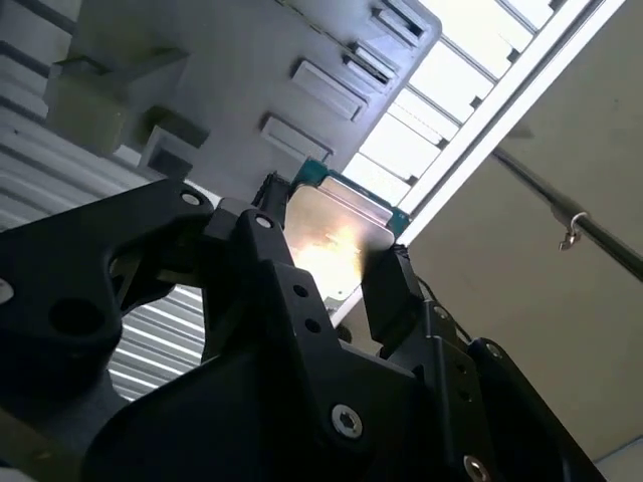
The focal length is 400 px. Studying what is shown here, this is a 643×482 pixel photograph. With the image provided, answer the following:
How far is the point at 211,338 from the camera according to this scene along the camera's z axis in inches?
3.68

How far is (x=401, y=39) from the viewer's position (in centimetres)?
27.9

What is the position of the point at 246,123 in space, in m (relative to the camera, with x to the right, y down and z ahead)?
(-0.058, -0.092, 0.311)

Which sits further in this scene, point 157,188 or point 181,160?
point 181,160

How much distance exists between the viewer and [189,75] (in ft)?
0.96

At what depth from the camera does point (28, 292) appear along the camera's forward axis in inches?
2.38

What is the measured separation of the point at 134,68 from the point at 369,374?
214 mm

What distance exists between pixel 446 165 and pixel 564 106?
3.416ft

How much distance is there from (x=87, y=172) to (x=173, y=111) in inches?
3.89

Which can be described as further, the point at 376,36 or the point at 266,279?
the point at 376,36

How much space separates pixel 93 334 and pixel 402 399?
2.28 inches

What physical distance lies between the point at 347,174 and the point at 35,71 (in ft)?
0.82

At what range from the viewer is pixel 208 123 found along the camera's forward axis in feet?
1.02

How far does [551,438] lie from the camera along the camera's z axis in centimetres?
8.6

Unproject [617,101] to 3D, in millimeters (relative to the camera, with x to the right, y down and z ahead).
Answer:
(858, -401, 1137)

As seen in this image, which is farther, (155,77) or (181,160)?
(181,160)

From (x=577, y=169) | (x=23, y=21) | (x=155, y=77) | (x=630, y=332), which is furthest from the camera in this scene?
(x=630, y=332)

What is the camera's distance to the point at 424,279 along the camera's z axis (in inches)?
56.61

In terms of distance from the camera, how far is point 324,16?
10.78 inches

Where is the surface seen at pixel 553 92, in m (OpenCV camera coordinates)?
(0.658, -0.418, 1.114)

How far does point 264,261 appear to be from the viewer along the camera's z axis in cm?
9.0

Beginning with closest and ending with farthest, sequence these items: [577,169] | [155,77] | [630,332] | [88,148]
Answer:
[88,148], [155,77], [577,169], [630,332]

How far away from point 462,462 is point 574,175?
1442mm
